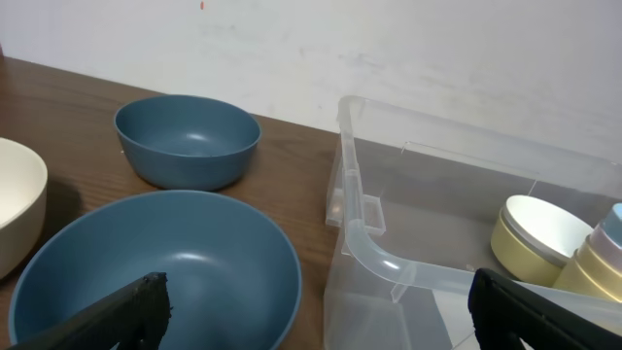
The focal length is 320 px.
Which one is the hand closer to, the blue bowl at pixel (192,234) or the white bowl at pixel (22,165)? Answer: blue bowl
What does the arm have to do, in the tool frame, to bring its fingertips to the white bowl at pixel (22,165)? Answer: left 25.4 cm / down 4.0 cm / forward 17.8 cm
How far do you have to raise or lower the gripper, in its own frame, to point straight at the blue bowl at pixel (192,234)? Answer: down 10.1 cm
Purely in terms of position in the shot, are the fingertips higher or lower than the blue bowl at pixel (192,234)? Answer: lower
